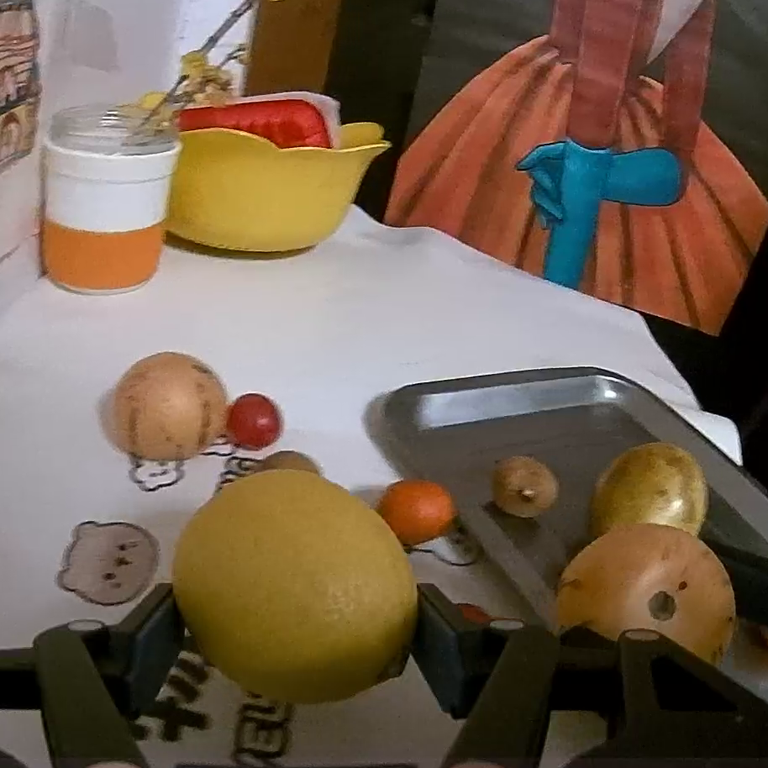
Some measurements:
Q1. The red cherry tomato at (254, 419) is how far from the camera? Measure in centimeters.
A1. 26.2cm

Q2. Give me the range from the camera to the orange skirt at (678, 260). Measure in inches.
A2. 30.9in

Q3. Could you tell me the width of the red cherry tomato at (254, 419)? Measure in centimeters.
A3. 2.3cm

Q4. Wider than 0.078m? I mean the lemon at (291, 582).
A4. No

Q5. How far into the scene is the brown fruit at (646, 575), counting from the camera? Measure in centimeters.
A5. 13.0cm

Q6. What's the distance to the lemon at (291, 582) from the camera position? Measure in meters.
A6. 0.122m

